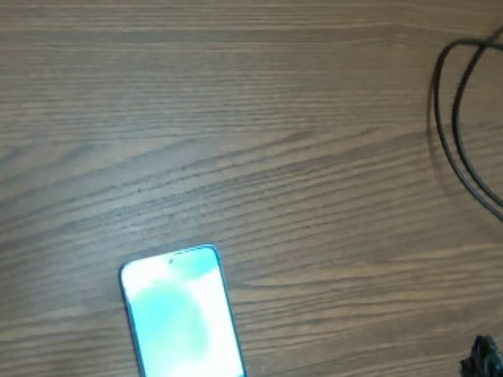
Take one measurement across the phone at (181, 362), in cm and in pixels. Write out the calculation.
Real size ≈ 7.4 cm
Edge pixels: (140, 372), (238, 350)
Apparent size = √((238 - 140)² + (372 - 350)²) = 100 px
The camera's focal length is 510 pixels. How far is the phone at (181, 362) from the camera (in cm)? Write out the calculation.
Distance = focal length · real size / apparent size = 510 · 7.4 / 100 = 37.7 cm
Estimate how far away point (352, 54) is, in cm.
47.9
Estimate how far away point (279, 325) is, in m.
0.410
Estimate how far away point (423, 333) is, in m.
0.451
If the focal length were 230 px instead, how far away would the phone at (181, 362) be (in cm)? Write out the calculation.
Distance = focal length · real size / apparent size = 230 · 7.4 / 100 = 17.0 cm
